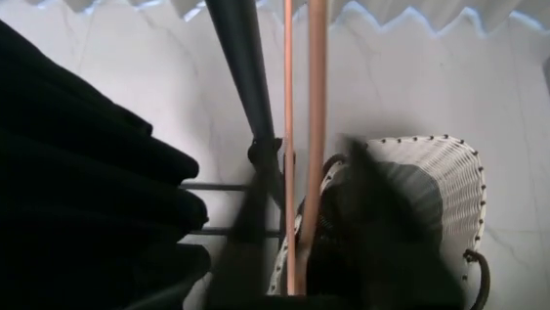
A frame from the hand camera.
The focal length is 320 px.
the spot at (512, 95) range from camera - 42 in
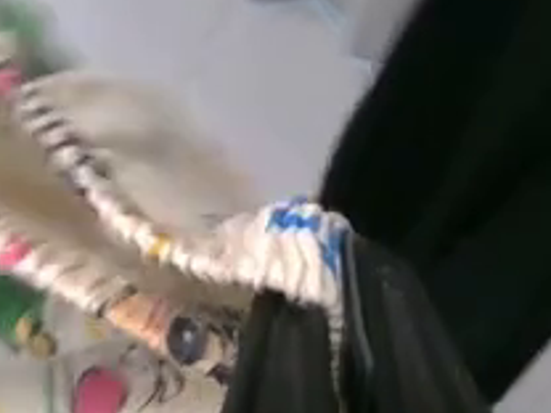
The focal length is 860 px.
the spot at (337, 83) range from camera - 62 in
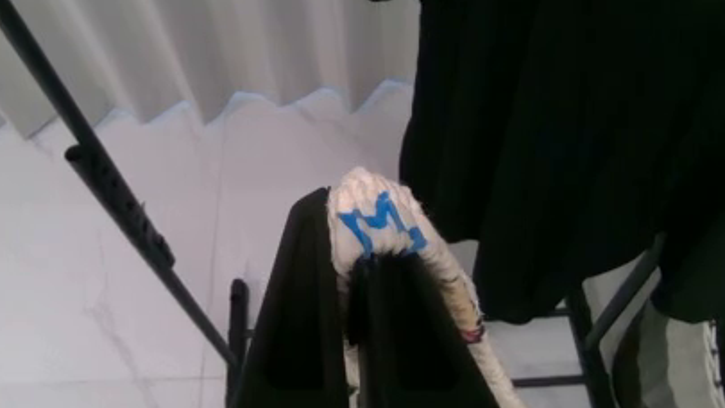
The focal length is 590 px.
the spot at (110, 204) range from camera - 26 in
